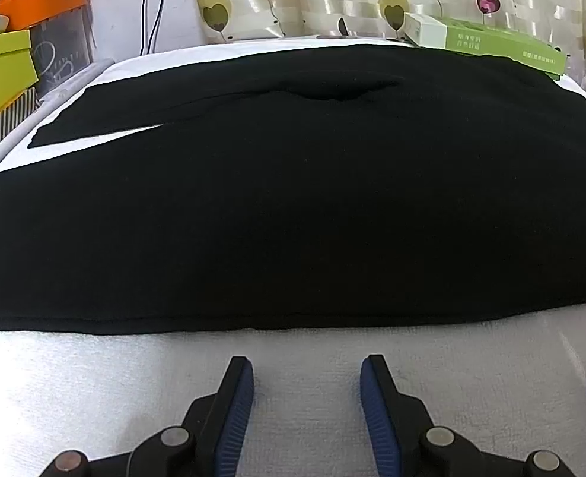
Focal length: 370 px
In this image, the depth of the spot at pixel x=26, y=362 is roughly 13 centimeters.
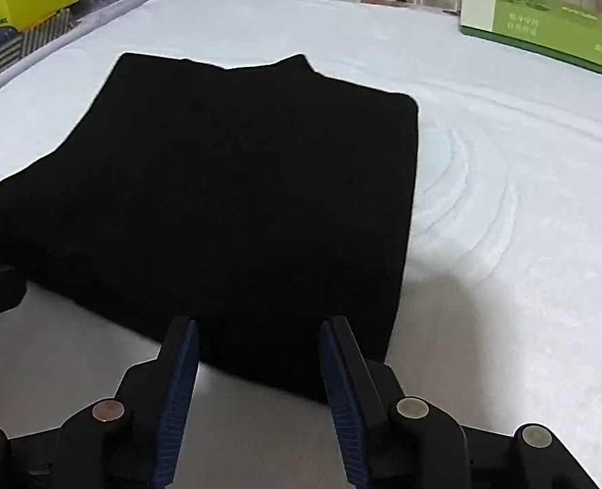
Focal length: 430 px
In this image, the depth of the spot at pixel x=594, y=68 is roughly 36 centimeters.
